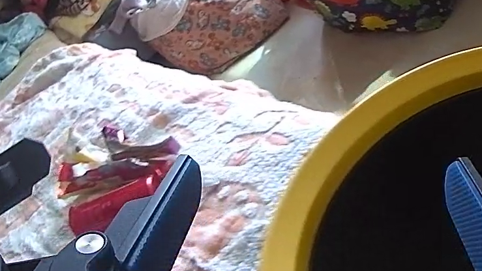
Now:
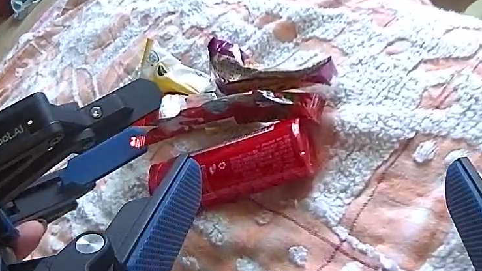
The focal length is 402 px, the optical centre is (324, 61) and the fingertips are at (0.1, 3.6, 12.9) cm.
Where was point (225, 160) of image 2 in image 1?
[109, 201]
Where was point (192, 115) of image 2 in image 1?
[93, 175]
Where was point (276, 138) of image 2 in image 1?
[138, 187]
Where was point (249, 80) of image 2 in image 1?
[126, 152]
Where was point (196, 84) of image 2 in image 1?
[100, 157]
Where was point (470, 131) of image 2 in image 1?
[253, 178]
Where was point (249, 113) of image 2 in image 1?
[126, 173]
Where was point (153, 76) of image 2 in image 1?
[73, 152]
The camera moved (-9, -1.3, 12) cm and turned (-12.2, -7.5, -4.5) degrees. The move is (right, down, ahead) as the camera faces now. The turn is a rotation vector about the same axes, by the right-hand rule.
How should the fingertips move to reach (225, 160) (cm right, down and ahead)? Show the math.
In image 1: (109, 201)
Lens distortion: too large to triangulate
Estimated depth ≈ 19.5 cm
Right of the camera ≈ -5.0 cm
Down from the camera ≈ 5.0 cm
Offset = (right, down, depth) − fingertips = (-5.0, 5.0, 19.5) − (0.1, 3.6, 12.9) = (-5.1, 1.4, 6.6) cm
If I closed now, would that point be between the fingertips? no
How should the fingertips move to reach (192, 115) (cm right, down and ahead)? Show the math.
In image 1: (93, 175)
Lens distortion: too large to triangulate
Estimated depth ≈ 21.2 cm
Right of the camera ≈ -7.3 cm
Down from the camera ≈ 3.0 cm
Offset = (right, down, depth) − fingertips = (-7.3, 3.0, 21.2) − (0.1, 3.6, 12.9) = (-7.4, -0.6, 8.3) cm
If I closed now, would that point be between the fingertips? no
